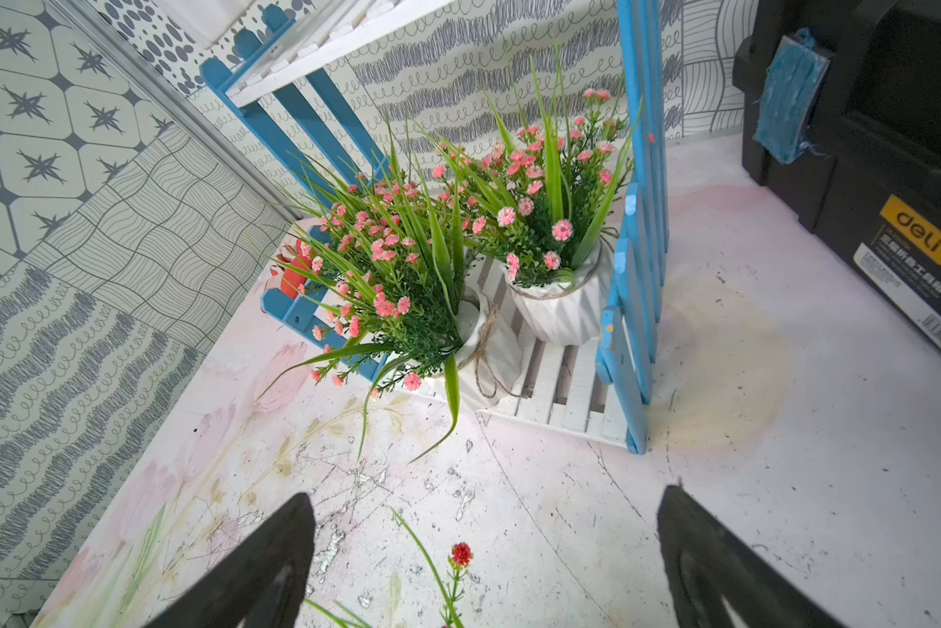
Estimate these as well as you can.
Question: How far ahead of your fingertips is the white ribbed pot at [488, 357], counting only the way the gripper faces? Answer in mm. Reply in plain English.
Answer: Ignoring sideways offset, the white ribbed pot at [488, 357] is ahead of the fingertips along the gripper's pointing direction by 178 mm.

Question: How far is the white ribbed pot at [488, 357] laterally from where the fingertips are? Answer in mm. Reply in plain English.
Answer: The off-center distance of the white ribbed pot at [488, 357] from the gripper centerline is 4 mm right.

